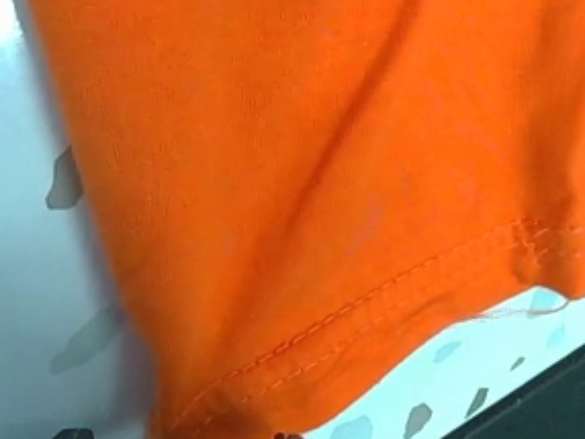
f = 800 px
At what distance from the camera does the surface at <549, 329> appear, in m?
~0.218 m
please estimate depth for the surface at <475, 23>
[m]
~0.153 m
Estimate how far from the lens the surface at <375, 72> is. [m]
~0.146 m
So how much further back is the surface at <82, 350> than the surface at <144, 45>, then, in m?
~0.020 m
